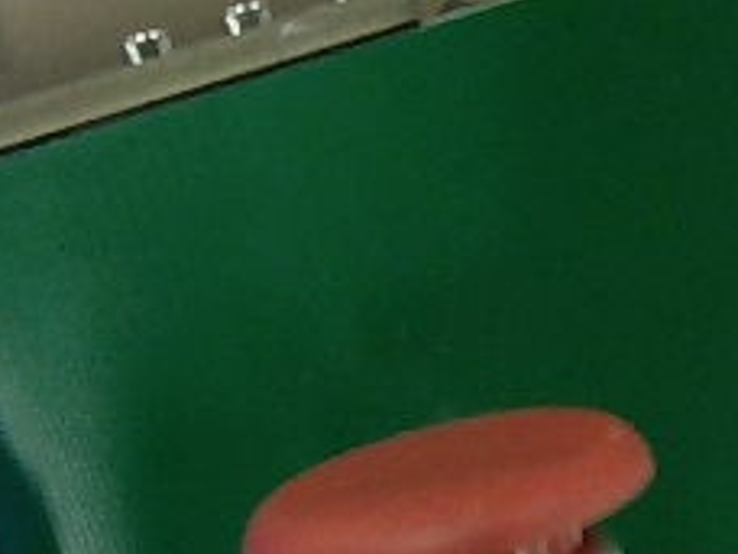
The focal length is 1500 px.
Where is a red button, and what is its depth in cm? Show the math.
Position in the image: (487, 494)
Endpoints: (247, 539), (650, 475)
Span in the image = sqrt((650 - 247)**2 + (539 - 475)**2) = 408 px
Physical span ~ 4.0 cm
Distance = focal length * physical span / span in the image = 1500 * 4.0 / 408 = 14.7 cm
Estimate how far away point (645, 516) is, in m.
0.20
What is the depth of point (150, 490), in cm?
19.2
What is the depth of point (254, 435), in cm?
19.4
